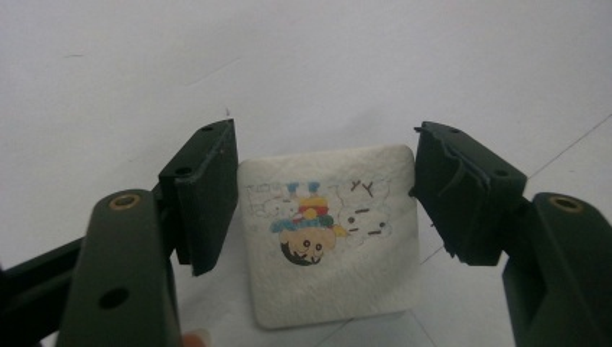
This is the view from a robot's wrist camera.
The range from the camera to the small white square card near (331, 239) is 9.5 centimeters.
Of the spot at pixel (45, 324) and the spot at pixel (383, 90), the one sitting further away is the spot at pixel (383, 90).
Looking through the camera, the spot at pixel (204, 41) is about 13.7 centimeters away.
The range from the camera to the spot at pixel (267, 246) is 9.4 centimeters.
